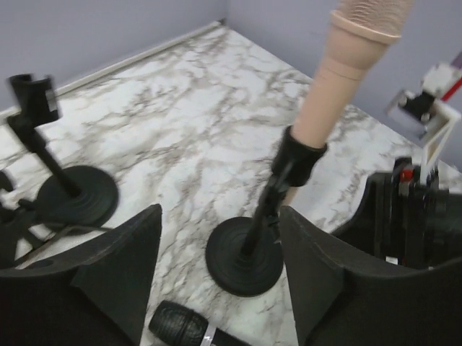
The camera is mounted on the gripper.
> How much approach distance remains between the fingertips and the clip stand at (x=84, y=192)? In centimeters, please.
16.1
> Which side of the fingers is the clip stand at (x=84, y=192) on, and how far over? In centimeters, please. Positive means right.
-20.9
